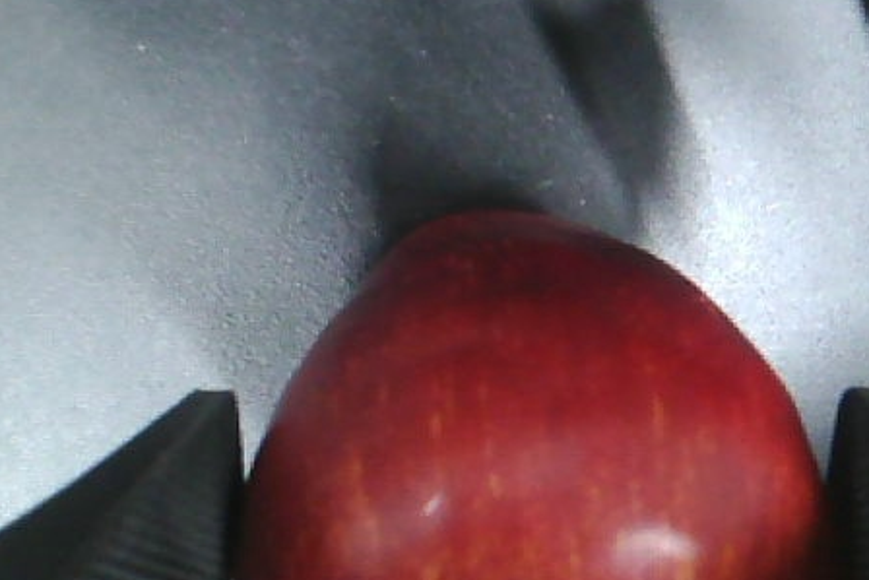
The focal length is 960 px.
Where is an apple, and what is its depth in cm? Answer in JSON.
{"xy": [536, 493], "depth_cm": 8.6}
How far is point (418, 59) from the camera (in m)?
0.144
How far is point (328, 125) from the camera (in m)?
0.146
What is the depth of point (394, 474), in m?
0.088
